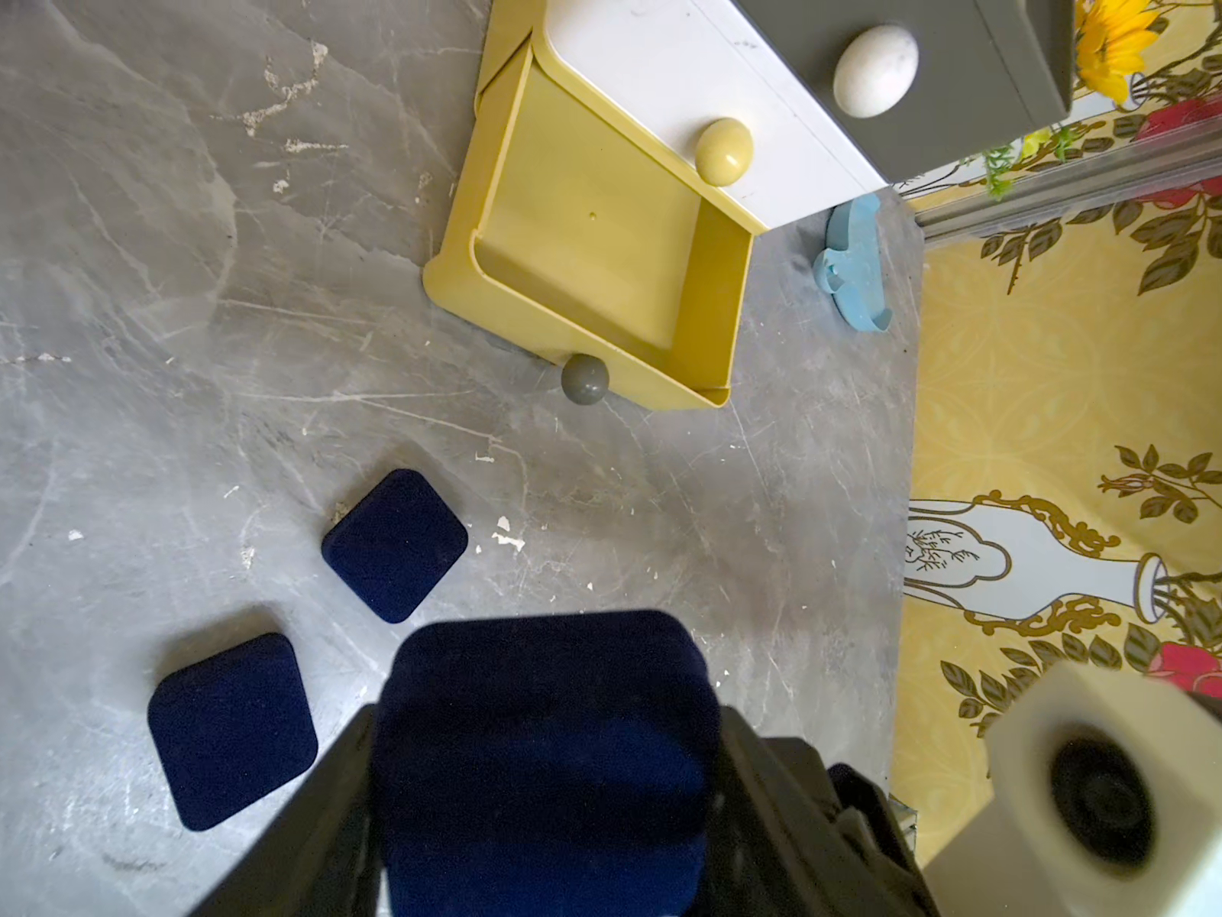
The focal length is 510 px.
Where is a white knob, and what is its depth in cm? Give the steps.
Position in the image: (881, 55)
Edges: (849, 44), (901, 97)
Size in pixels = √((901 - 849)² + (97 - 44)²) = 74 px
Real size ≈ 2.9 cm
Distance = focal length × real size / size in pixels = 510 × 2.9 / 74 = 20.0 cm
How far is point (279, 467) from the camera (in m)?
0.243
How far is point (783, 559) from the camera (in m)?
0.488
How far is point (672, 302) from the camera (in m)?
0.394
